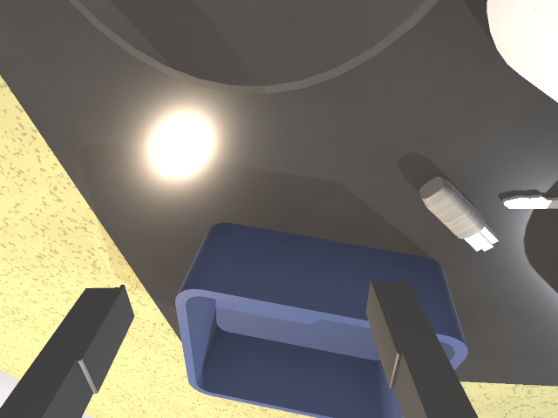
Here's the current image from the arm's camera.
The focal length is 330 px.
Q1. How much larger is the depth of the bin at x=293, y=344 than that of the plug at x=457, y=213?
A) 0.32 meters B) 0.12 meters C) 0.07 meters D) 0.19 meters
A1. B

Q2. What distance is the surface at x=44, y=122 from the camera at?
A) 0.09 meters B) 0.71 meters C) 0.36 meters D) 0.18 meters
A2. D

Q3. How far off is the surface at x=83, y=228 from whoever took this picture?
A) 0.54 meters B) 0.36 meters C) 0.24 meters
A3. C

